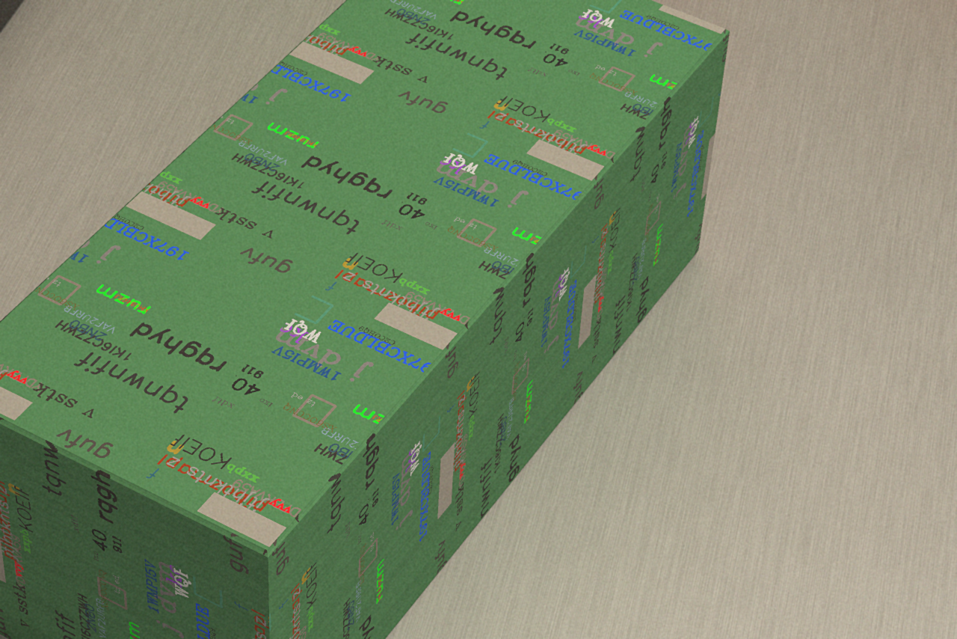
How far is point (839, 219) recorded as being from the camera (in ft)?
2.098

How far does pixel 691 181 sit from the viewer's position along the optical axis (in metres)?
0.600

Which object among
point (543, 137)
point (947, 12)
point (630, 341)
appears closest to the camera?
point (543, 137)

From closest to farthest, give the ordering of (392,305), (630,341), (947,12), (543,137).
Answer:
(392,305)
(543,137)
(630,341)
(947,12)

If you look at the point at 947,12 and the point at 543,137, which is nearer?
the point at 543,137

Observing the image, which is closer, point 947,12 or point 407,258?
point 407,258

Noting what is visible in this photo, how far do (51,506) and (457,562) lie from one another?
0.329 ft

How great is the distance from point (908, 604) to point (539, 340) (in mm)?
97

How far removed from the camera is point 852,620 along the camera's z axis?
1.795 feet

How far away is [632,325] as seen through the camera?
60.3 centimetres

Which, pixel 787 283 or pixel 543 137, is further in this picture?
pixel 787 283

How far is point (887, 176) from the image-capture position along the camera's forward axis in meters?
0.652

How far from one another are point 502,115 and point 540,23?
3.4cm

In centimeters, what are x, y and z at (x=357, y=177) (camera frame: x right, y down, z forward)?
(-2.5, -3.0, 53.8)

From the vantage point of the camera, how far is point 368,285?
51.4 cm

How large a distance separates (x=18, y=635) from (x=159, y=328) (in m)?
0.076

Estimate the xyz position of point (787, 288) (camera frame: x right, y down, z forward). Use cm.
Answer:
(7.5, -0.7, 62.1)

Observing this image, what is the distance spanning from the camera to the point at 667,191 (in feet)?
1.925

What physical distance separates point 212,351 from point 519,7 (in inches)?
5.07

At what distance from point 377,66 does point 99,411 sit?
0.387ft

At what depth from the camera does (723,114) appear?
667mm

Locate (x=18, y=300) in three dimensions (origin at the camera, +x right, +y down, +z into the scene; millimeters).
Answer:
(-108, -4, 605)

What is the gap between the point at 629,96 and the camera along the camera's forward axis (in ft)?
1.841
